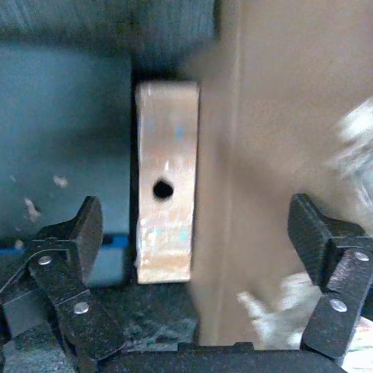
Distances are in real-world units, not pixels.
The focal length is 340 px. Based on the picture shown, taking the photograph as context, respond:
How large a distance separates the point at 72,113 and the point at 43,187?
0.230ft

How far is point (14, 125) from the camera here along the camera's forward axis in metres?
0.277

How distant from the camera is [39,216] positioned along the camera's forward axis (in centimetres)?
30.0

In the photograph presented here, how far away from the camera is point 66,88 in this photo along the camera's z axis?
0.915 ft

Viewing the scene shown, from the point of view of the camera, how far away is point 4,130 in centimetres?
27.7

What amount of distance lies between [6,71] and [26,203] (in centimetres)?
11.1

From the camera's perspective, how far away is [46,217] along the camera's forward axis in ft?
0.990

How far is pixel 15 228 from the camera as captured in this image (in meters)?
0.299

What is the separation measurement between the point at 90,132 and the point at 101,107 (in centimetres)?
2.4

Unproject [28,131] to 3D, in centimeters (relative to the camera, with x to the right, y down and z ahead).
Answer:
(-13.3, -4.6, 28.1)

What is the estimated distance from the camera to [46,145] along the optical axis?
287mm

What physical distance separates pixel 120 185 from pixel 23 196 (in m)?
0.086

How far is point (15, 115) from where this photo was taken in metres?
0.275

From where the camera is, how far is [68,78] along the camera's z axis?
277mm

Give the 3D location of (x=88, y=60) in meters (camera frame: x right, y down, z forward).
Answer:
(-0.081, -0.104, 0.278)

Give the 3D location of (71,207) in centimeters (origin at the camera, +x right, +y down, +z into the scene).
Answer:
(-10.5, 2.0, 30.5)
